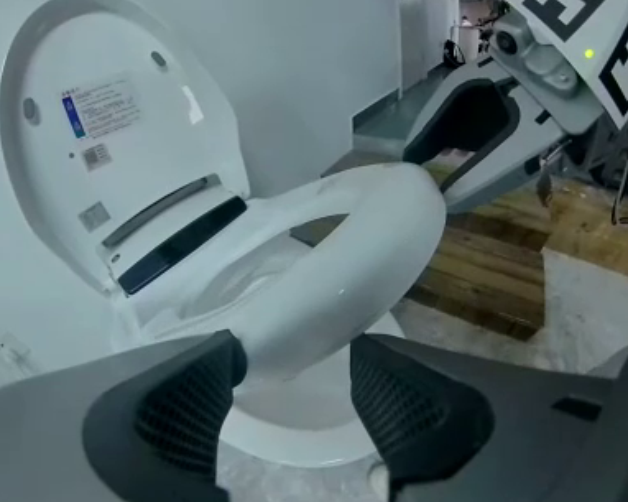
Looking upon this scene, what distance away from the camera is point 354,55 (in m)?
1.038

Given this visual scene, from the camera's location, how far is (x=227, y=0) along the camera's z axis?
450mm

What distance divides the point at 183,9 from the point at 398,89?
176.1 centimetres

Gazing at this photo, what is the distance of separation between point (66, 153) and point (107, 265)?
219 millimetres

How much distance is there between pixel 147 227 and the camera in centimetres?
45.2

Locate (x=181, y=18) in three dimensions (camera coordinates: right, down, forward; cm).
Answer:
(-31.2, -55.0, 38.7)

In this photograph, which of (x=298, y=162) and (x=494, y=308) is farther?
(x=298, y=162)

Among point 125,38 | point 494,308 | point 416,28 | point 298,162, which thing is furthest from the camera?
point 416,28

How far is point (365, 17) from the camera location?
3.285ft

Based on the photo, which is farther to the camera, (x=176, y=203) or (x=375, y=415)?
(x=176, y=203)

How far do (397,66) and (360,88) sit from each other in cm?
66.8

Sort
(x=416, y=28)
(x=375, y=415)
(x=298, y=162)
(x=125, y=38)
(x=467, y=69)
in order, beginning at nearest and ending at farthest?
(x=375, y=415) → (x=467, y=69) → (x=125, y=38) → (x=298, y=162) → (x=416, y=28)

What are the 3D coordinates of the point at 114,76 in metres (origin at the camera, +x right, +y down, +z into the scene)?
(-0.369, -0.313, 0.303)

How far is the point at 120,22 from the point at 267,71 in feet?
1.603

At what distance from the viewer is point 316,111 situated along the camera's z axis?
95.5cm

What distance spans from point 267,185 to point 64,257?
2.236 feet

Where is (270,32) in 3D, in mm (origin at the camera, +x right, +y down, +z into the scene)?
(-129, -705, 609)

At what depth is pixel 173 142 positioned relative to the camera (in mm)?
427

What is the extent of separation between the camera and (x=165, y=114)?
0.397m

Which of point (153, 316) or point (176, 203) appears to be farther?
point (176, 203)

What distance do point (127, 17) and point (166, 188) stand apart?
14.51 inches

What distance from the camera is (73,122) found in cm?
27.6

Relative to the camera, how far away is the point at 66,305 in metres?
0.435
